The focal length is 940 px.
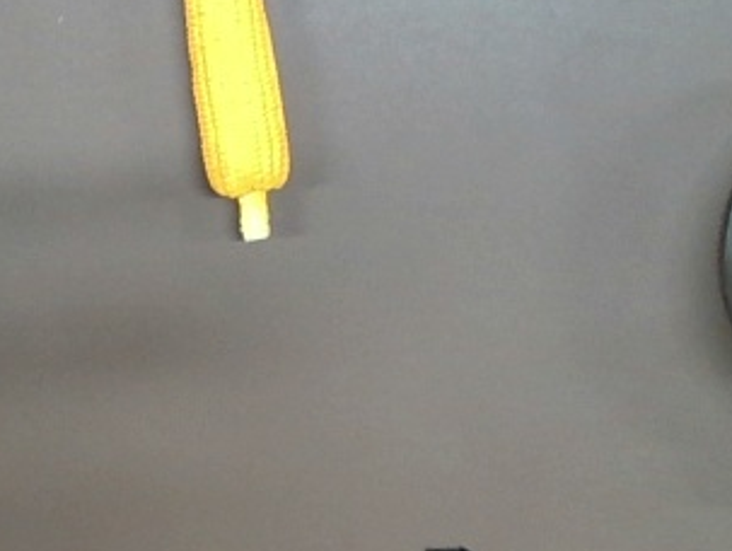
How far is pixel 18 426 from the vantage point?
596 millimetres

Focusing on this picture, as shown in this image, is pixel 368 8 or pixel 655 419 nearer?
pixel 368 8

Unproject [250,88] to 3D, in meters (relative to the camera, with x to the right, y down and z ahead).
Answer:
(-0.065, -0.105, 0.519)

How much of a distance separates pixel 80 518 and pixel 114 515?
2.3 centimetres

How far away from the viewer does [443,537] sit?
63.8cm

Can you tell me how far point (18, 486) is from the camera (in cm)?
60.5

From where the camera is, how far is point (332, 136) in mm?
574

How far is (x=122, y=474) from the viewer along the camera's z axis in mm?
609

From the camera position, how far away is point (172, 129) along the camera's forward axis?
0.56 meters

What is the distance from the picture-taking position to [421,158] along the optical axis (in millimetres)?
582

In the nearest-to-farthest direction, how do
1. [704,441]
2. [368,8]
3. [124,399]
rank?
[368,8] < [124,399] < [704,441]

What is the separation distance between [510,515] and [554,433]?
0.203 ft

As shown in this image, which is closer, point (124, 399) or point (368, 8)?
point (368, 8)

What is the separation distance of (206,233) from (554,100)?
22.6cm

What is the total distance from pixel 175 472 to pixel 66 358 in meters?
0.10

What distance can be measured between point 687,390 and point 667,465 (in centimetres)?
5.1

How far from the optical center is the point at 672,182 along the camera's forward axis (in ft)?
1.96

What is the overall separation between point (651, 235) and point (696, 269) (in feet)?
0.12

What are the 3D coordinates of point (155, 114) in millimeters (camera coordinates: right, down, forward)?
(-129, -99, 562)

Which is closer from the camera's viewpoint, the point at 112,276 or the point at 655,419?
the point at 112,276

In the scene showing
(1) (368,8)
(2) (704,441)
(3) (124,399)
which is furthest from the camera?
(2) (704,441)

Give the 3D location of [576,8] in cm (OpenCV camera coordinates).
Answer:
(12.2, -15.8, 56.9)

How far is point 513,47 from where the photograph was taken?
0.57m
